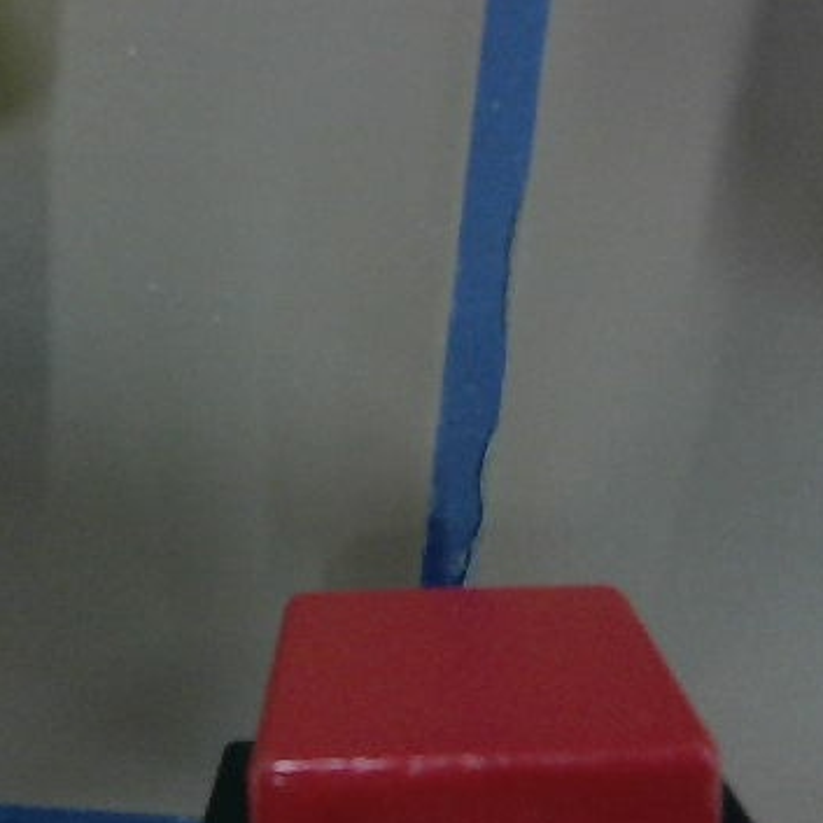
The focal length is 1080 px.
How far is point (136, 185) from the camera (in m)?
0.168
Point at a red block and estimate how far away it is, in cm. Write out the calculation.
Position in the image: (486, 772)
Endpoints: (250, 776), (719, 776)
Size in the image = 719 - 250 = 469 px
Real size ≈ 5.0 cm
Depth = focal length · real size / size in the image = 1080 · 5.0 / 469 = 11.5 cm
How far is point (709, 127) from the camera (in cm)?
17.2
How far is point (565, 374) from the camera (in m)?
0.177
